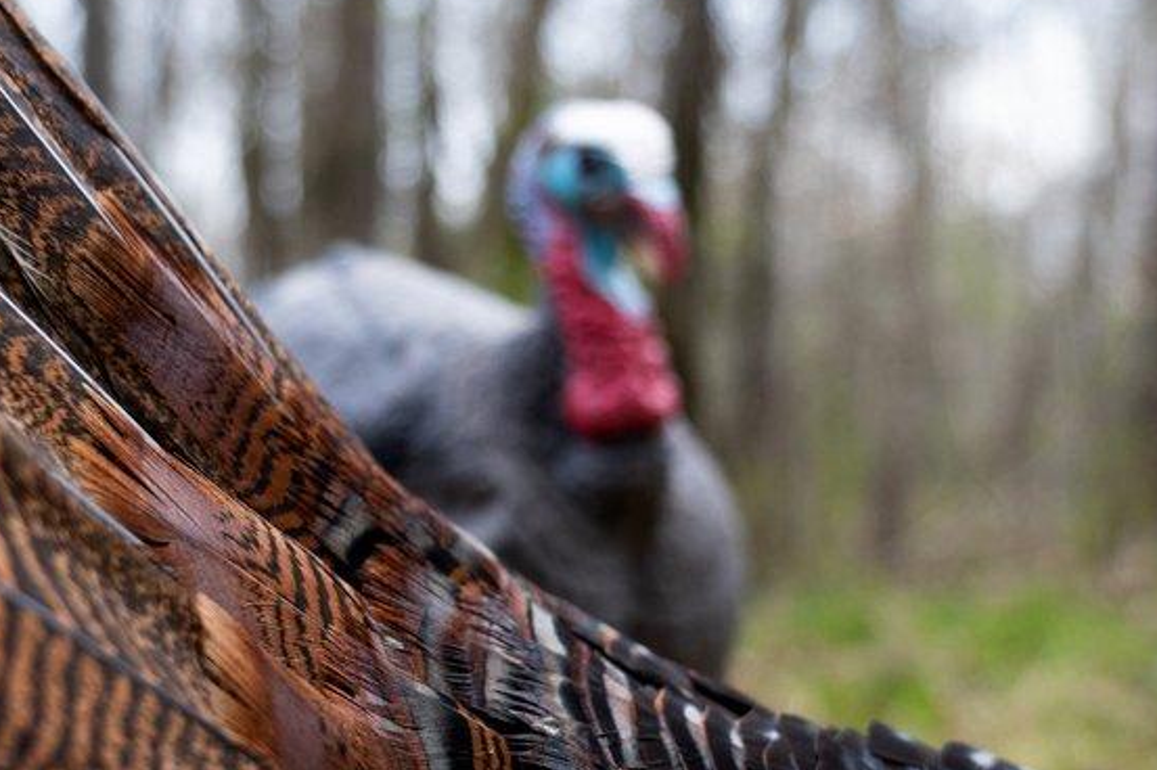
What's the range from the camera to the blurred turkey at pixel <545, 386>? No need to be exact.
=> 107 centimeters
